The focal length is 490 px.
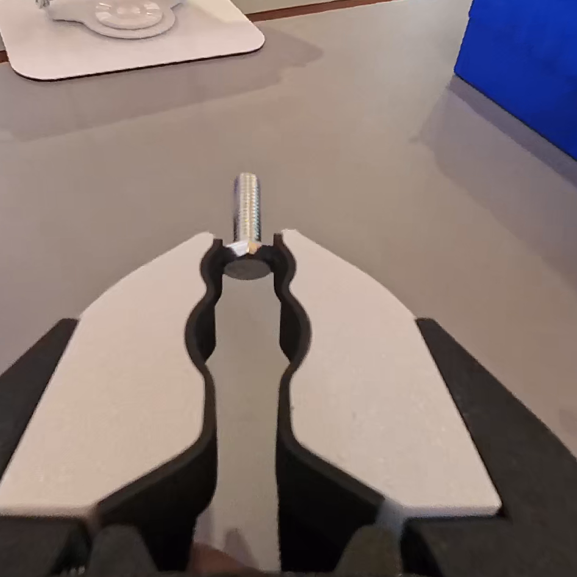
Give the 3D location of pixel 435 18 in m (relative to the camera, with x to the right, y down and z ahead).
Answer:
(0.158, -0.299, 0.547)

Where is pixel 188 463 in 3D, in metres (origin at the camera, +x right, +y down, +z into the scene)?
(-0.014, 0.024, 0.068)

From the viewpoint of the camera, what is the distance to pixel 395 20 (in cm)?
53.0

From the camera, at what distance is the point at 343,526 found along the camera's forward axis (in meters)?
0.072

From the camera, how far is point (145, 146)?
34.0cm

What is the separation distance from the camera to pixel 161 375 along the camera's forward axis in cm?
8.1

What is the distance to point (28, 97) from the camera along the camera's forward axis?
35.8cm

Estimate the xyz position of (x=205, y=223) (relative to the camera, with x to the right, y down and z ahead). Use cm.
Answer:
(-5.4, -4.1, 30.2)

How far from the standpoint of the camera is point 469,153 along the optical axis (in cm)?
39.0

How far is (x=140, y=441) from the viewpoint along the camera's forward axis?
0.230 ft

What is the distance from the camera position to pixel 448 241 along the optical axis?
0.324 m

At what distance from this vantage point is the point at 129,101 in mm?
372
